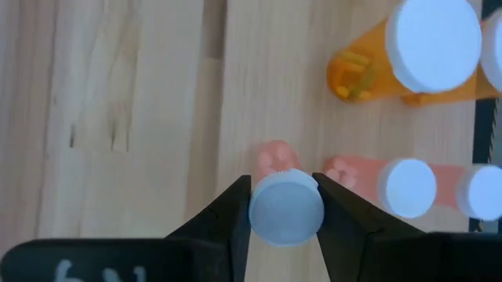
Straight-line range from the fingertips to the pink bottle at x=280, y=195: 2.6 centimetres.
